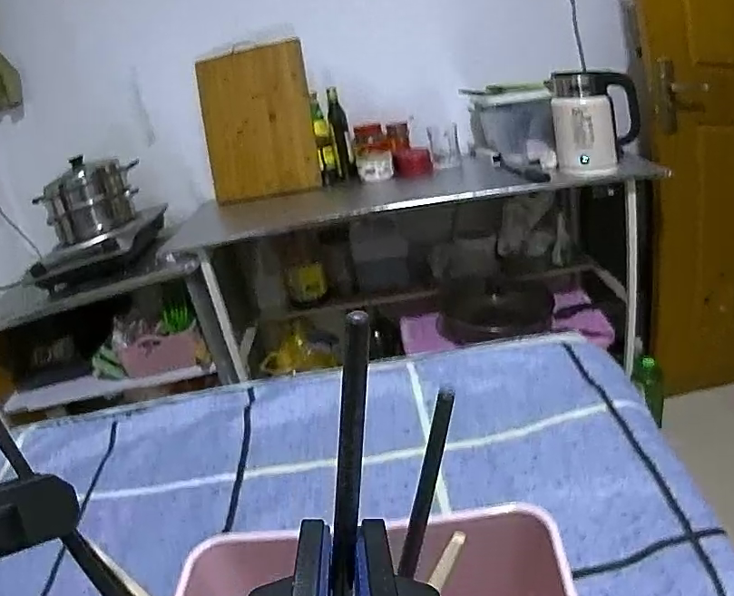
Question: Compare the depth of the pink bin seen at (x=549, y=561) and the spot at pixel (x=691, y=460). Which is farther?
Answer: spot at pixel (x=691, y=460)

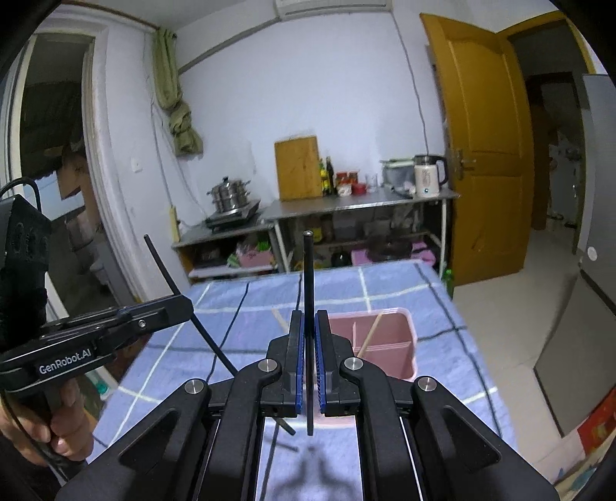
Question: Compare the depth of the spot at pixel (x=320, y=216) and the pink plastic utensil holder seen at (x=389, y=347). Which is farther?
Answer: spot at pixel (x=320, y=216)

